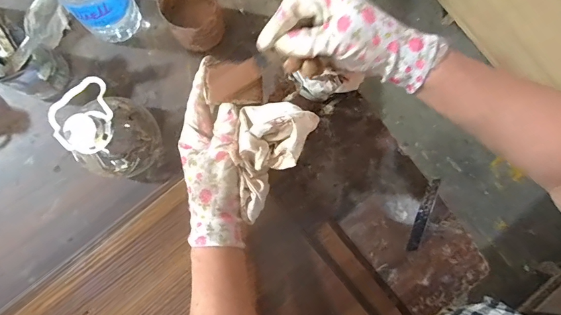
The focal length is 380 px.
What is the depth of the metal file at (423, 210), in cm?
48.8
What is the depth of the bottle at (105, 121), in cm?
41.7
